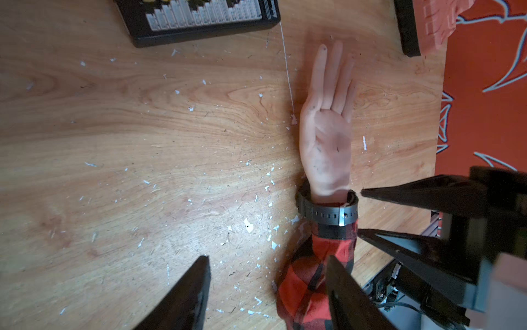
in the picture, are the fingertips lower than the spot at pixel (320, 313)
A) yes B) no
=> B) no
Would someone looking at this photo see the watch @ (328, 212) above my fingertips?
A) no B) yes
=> B) yes
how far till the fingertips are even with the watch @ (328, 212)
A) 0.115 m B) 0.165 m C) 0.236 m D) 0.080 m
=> A) 0.115 m
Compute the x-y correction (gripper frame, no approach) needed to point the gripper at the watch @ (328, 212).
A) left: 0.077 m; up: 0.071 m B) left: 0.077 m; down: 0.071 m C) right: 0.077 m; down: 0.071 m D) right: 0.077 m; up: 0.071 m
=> C) right: 0.077 m; down: 0.071 m
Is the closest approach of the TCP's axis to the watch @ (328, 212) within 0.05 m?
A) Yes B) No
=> B) No
